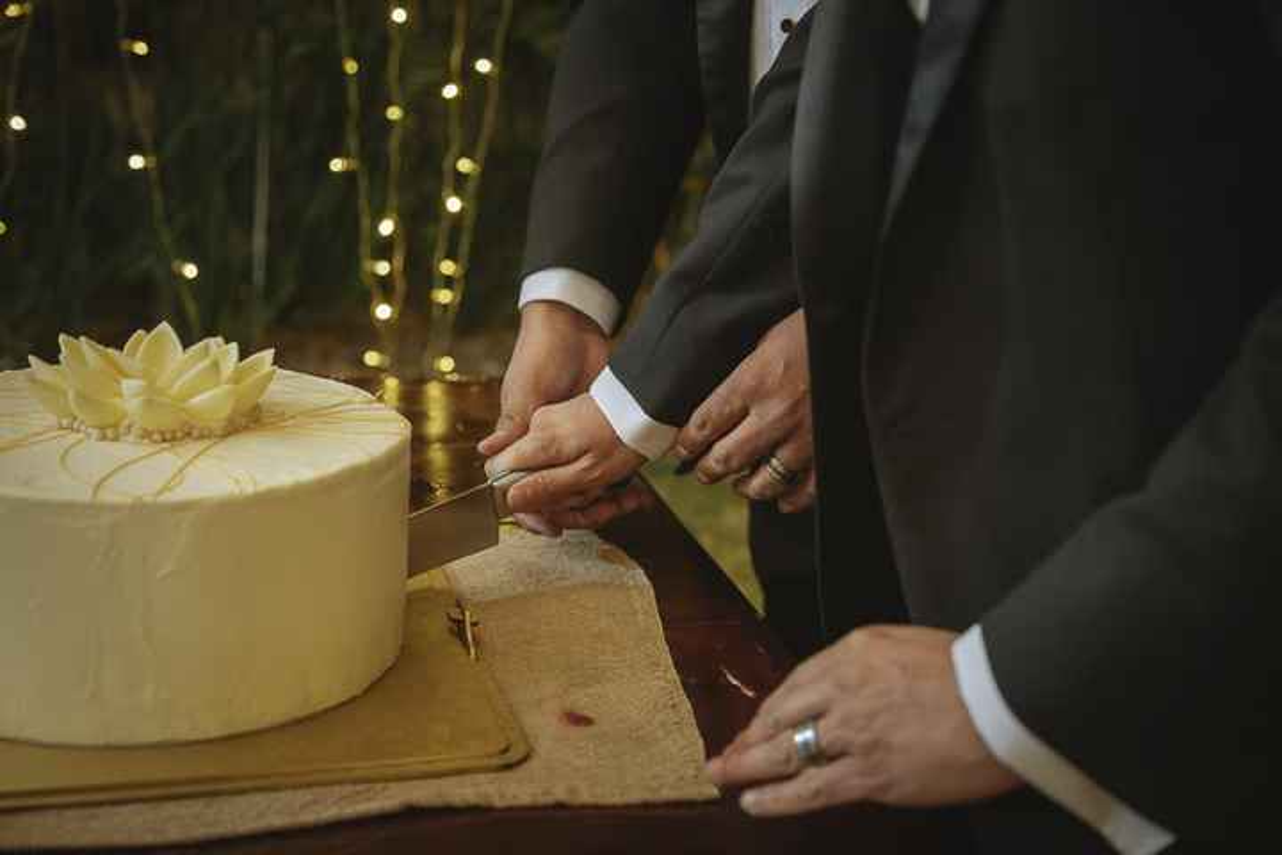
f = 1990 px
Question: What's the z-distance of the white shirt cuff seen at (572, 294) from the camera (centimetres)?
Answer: 139.5 centimetres

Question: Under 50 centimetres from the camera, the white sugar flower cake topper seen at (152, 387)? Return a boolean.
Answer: false

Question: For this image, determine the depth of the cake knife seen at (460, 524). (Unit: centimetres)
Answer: 123.0 centimetres

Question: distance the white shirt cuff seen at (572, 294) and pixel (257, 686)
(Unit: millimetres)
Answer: 461 millimetres

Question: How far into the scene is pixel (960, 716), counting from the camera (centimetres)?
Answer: 92.0 centimetres

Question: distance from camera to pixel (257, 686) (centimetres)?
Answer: 102.2 centimetres

